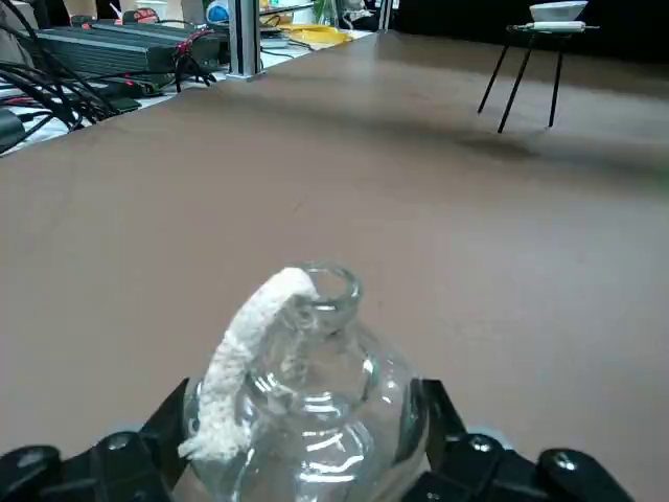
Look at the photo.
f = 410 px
The Euclidean distance from the surface at column 525, row 446 to the thin white clay triangle seen at column 553, row 25 measures 53 cm.
Given the thin white clay triangle seen at column 553, row 25 and the surface at column 561, row 406, the farther one from the lens is the thin white clay triangle seen at column 553, row 25.
The Euclidean distance from the surface at column 561, row 406 to the surface at column 239, row 230 measures 23 cm.
The picture puts the surface at column 192, row 409 at a depth of 13 cm.
The 3D distance between the surface at column 56, row 82 and the surface at column 156, row 166 comes to 23 cm.
